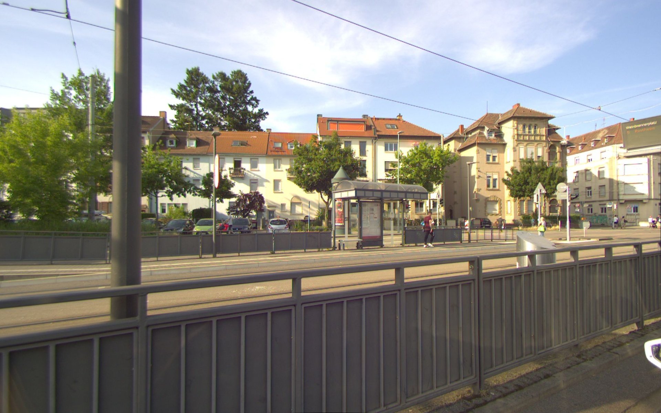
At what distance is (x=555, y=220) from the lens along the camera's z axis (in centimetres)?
3877

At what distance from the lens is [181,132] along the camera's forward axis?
50.4m

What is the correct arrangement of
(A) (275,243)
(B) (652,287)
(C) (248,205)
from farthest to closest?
(C) (248,205), (A) (275,243), (B) (652,287)

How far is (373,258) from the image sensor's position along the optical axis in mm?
12388

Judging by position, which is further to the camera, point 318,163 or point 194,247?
point 318,163

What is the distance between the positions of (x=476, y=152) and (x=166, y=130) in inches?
1847

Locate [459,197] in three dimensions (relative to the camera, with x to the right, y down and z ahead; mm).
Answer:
(20908, -1849, 56213)

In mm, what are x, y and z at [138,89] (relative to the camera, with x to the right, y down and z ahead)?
(-803, -474, 1399)

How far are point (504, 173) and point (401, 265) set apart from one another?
156 ft

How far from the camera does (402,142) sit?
5026 cm

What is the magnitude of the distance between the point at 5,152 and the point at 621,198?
82483 millimetres

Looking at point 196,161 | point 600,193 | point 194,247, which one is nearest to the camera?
point 194,247

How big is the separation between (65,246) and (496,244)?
17.8m

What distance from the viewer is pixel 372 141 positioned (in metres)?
49.7

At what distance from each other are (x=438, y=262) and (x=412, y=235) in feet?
23.3

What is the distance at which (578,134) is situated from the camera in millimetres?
75254

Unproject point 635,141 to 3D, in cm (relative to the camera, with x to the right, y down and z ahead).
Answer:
(692, -148, 775)

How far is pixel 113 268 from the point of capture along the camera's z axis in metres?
9.09

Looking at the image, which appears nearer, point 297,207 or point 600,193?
point 297,207

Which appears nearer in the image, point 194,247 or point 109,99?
point 109,99

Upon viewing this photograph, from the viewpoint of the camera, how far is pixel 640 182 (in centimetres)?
5934

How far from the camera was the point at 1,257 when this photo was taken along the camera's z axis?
32.2ft

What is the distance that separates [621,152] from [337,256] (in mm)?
8400
